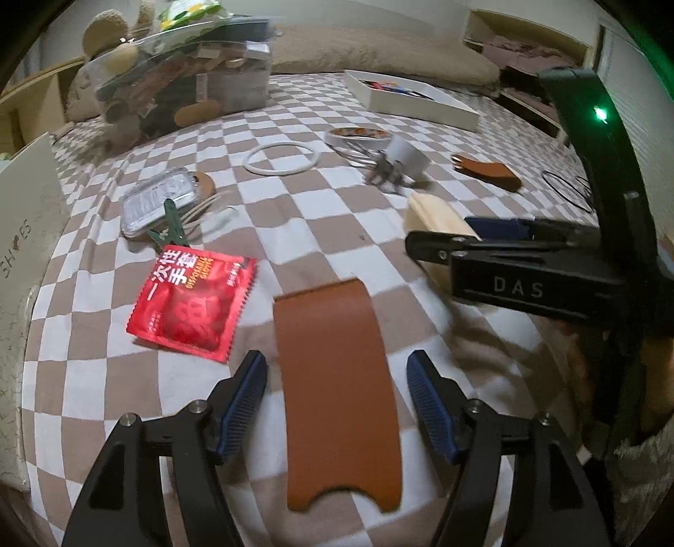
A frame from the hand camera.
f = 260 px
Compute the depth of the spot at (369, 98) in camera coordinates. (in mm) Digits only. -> 399
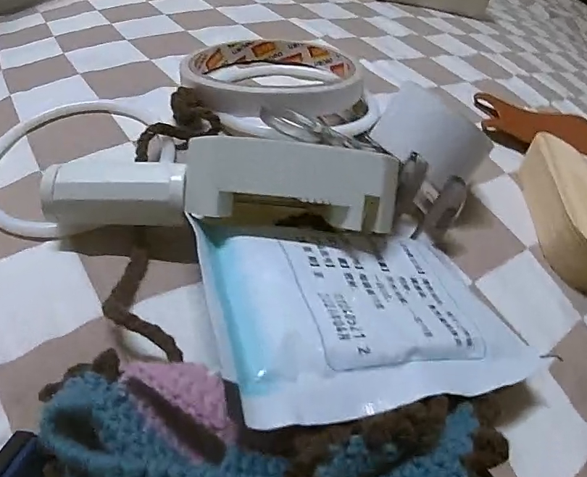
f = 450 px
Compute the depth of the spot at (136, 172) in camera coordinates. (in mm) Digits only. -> 126
